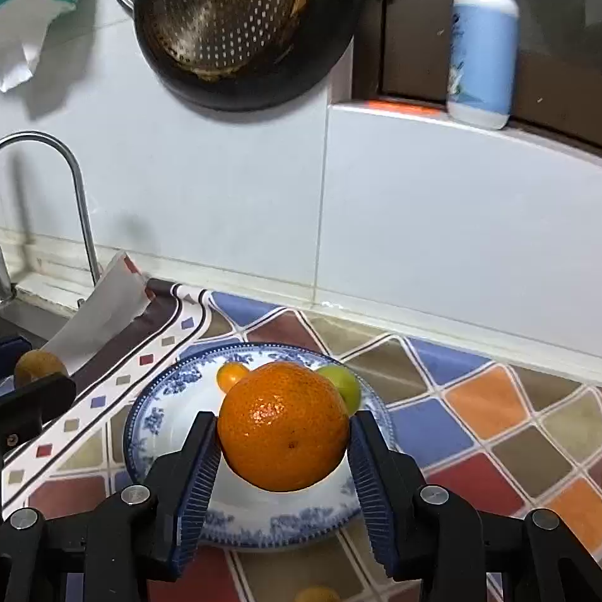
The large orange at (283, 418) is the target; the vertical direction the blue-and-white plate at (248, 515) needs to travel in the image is up.
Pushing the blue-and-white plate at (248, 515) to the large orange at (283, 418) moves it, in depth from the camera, closer
